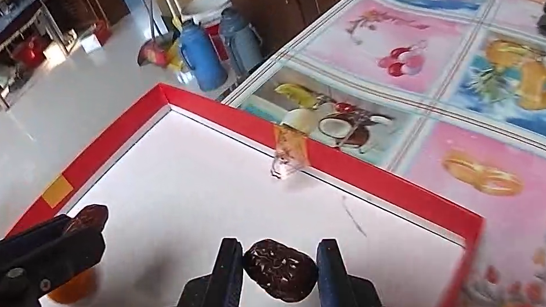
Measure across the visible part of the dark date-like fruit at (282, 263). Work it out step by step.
Actual size ≈ 1.8 cm
Edge pixels: (268, 293), (290, 247)
Apparent size = √((290 − 268)² + (293 − 247)²) = 51 px
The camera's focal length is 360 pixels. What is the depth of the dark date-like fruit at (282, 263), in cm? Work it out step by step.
Distance from the camera = focal length × actual size ÷ apparent size = 360 × 1.8 ÷ 51 = 12.7 cm
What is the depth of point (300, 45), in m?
0.327
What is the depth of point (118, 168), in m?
0.268
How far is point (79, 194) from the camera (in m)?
0.253
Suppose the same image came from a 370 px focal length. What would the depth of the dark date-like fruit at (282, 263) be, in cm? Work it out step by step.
Distance from the camera = focal length × actual size ÷ apparent size = 370 × 1.8 ÷ 51 = 13.1 cm
